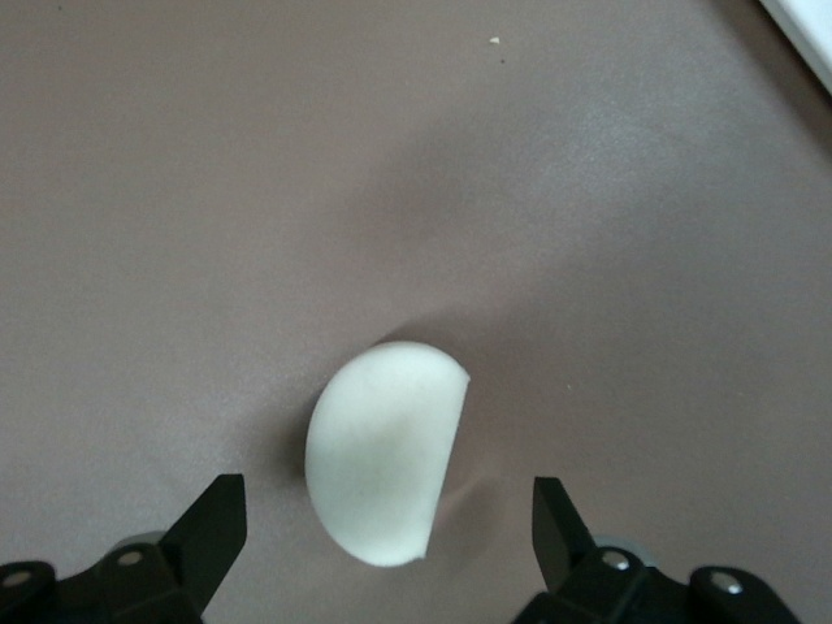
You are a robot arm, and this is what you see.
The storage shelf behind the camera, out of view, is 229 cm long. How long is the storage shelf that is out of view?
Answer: 229 cm
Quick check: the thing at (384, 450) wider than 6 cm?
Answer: No
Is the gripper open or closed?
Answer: It is open.
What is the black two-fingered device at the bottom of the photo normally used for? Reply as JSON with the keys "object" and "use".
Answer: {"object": "gripper", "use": "grasping and holding things"}
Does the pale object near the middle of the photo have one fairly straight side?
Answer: Yes, its right side is fairly straight.
